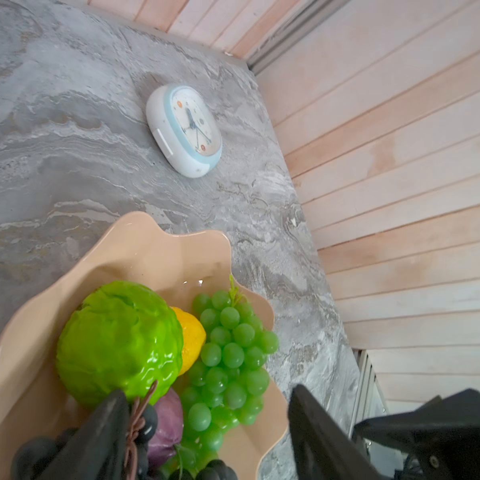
From the camera's own point of view, is the bumpy lime-green ball toward its right or left?
Answer: left
Cropping away the half of the image with the part of the salmon-pink fruit bowl located at x=147, y=232, which half would be kept, left or right?
Answer: right
Should a rope on the bumpy lime-green ball be pulled rightwards to centre it in the frame?
Answer: yes
Does the bumpy lime-green ball miss out on being the more distant of it and the white clock from the lens?
Answer: yes
Would the lens need a shorter focus distance for the yellow fruit located at x=190, y=336 than for the bumpy lime-green ball?
Answer: no
If y counts upward from the bottom of the image, does min(y of the white clock, y of the yellow fruit located at x=190, y=336) equal the y of the white clock?
Answer: no
